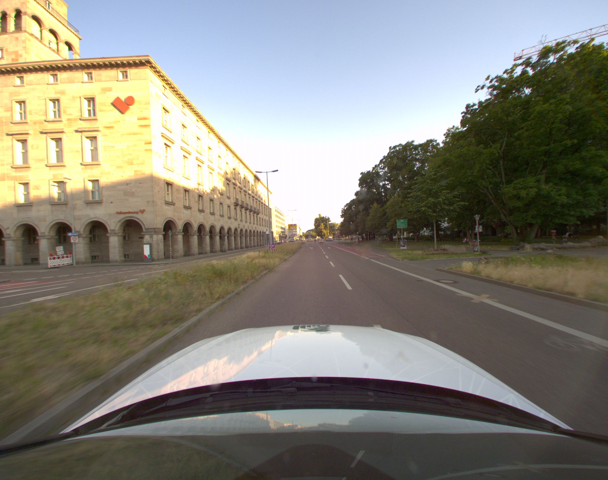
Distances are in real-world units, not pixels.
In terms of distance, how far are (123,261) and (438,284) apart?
28525 millimetres

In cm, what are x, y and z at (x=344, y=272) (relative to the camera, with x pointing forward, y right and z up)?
(1077, 173, -158)

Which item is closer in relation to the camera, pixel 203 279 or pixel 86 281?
pixel 203 279

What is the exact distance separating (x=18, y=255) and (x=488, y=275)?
39.5 m

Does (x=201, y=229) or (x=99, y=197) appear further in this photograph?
(x=201, y=229)

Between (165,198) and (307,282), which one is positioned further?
(165,198)

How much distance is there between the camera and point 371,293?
656cm

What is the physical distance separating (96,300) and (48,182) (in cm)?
2868

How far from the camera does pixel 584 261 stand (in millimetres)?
9371

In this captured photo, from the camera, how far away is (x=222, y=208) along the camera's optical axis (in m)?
40.7

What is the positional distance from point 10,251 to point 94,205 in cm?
990

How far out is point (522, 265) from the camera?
9.17 m

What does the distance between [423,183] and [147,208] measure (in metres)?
27.0

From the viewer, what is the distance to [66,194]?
75.8ft

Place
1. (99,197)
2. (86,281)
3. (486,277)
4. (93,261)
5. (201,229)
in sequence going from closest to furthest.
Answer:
1. (486,277)
2. (86,281)
3. (99,197)
4. (93,261)
5. (201,229)

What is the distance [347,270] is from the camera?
11.4 metres

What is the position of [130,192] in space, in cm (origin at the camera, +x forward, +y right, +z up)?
(2301, -1798, 462)

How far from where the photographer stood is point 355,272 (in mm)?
10510

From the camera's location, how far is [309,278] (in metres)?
9.21

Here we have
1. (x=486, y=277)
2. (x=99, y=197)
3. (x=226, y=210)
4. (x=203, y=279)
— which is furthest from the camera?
(x=226, y=210)

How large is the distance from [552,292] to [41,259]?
141 feet

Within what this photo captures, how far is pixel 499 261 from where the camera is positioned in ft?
32.8

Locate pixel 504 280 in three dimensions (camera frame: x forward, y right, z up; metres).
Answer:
(7.27, 6.27, -1.32)
